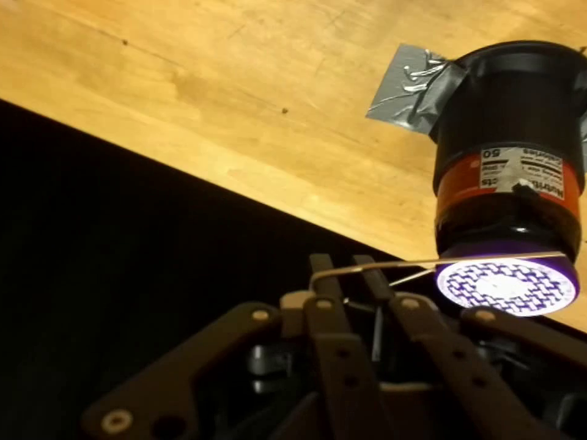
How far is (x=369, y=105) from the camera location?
1.110 feet

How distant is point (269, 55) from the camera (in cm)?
31.6

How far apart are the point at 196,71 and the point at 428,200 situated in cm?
23.6

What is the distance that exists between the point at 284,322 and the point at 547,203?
7.20 inches

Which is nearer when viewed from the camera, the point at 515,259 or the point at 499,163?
the point at 515,259

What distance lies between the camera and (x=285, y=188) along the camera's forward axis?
0.464 metres

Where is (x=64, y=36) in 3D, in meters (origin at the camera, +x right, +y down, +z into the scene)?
(-0.183, -0.147, 0.347)

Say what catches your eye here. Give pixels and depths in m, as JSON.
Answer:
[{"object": "label", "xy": [544, 167], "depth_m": 0.254}, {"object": "brown cup", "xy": [507, 210], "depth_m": 0.244}]

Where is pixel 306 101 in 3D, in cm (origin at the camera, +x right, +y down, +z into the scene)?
(1.0, -9.2, 34.8)

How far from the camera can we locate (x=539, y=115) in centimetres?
26.8

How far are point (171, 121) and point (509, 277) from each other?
305 mm

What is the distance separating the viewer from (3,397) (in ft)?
1.715

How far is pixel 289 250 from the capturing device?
702 mm

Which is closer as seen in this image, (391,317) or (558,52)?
(391,317)

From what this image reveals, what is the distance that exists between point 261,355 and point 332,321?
0.068 ft

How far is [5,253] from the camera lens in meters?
0.582

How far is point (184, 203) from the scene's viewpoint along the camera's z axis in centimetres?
68.9

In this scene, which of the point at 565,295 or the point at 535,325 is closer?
the point at 535,325
